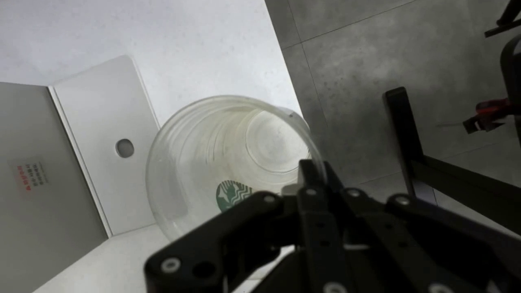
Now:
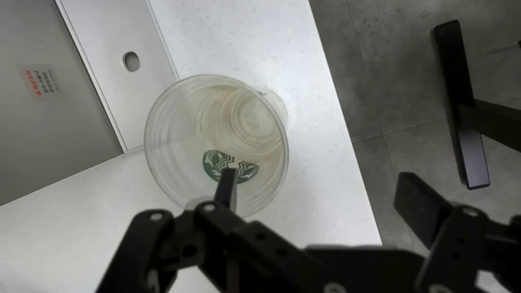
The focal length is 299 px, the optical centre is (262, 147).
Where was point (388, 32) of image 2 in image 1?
[346, 95]
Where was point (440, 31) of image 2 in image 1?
[390, 96]
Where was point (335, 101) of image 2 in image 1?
hidden
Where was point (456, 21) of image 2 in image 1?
[403, 88]
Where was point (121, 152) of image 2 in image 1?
[106, 238]
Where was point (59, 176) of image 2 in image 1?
[45, 278]
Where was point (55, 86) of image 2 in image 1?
[45, 177]
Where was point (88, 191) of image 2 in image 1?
[59, 277]
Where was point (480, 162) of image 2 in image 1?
hidden
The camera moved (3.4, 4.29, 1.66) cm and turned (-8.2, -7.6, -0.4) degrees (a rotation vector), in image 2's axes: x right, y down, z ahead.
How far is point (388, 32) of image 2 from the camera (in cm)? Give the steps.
Same point in image 1: (346, 95)
Lens distortion: small
Corrected for the turn = (346, 95) rotated by (8.2, 7.6, 0.4) degrees = (395, 46)
Parallax in y = 46 - 32 = 14 px
Pixels from centre = 46 - 147 = -101 px
Depth = (focal length * move down - pixels from centre * move ahead) / parallax = (299 * 4.29 - (-101) * 1.66) / 14 = (1282.71 - (-167.66)) / 14 = 1450.37 / 14 = 103.6 cm
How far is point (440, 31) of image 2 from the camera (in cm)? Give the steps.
Same point in image 1: (390, 96)
Lens distortion: small
Corrected for the turn = (390, 96) rotated by (8.2, 7.6, 0.4) degrees = (447, 46)
Parallax in y = 46 - 31 = 15 px
Pixels from centre = 46 - 147 = -101 px
Depth = (focal length * move down - pixels from centre * move ahead) / parallax = (299 * 4.29 - (-101) * 1.66) / 15 = (1282.71 - (-167.66)) / 15 = 1450.37 / 15 = 96.7 cm
